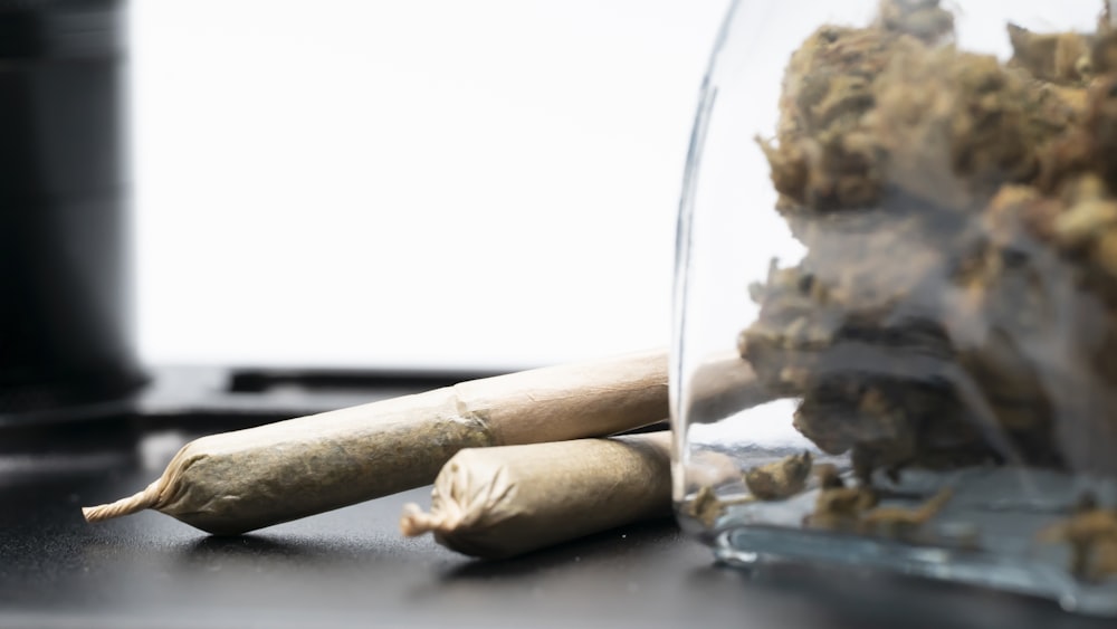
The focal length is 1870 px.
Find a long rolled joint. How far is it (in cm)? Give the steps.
Position in the image: (390, 441)
Opposite edges: (86, 517), (662, 379)
Span in the image = √((662 − 86)² + (517 − 379)²) = 592 px
Physical span ≈ 7.3 cm
Distance = focal length × physical span / span in the image = 1870 × 7.3 / 592 = 23.1 cm
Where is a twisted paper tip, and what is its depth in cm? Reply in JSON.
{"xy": [123, 505], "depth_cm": 22.7}
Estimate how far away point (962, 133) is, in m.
0.191
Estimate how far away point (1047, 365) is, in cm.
18.7
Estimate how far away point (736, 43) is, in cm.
21.2
